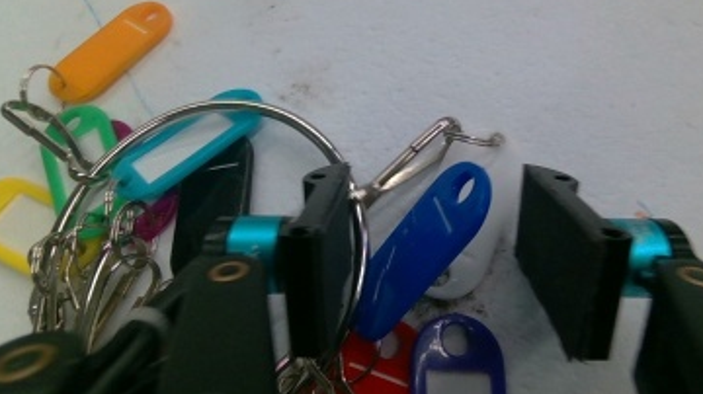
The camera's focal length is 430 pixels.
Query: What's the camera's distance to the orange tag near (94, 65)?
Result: 14.2 centimetres.
